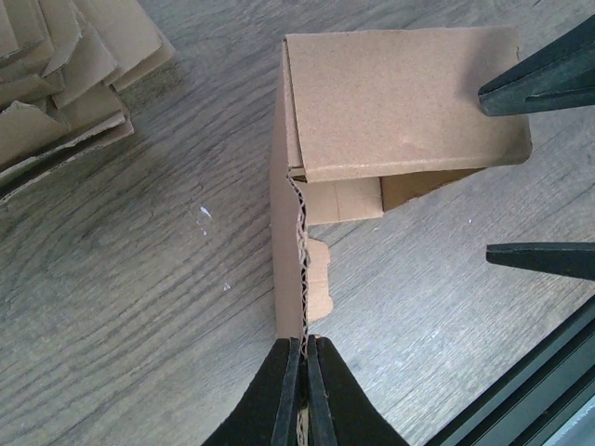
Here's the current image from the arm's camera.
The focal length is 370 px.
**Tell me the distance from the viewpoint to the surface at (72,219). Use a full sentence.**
Seen from the camera, the surface at (72,219) lies at a depth of 11.3 in.

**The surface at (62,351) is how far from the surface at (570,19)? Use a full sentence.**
The estimated distance from the surface at (62,351) to the surface at (570,19) is 21.4 in.

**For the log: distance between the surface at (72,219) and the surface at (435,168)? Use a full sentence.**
Measured in 3D, the distance from the surface at (72,219) to the surface at (435,168) is 11.0 in.

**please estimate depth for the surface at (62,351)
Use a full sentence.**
From the lens, the surface at (62,351) is about 10.9 in away.

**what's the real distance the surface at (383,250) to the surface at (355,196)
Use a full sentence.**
The distance separating the surface at (383,250) and the surface at (355,196) is roughly 2.0 in.

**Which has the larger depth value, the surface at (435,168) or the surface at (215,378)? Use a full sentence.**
Of the surface at (435,168) and the surface at (215,378), the more remote from the camera is the surface at (215,378).

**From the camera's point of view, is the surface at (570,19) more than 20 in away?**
No.

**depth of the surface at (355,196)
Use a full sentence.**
The surface at (355,196) has a depth from the camera of 12.2 in.

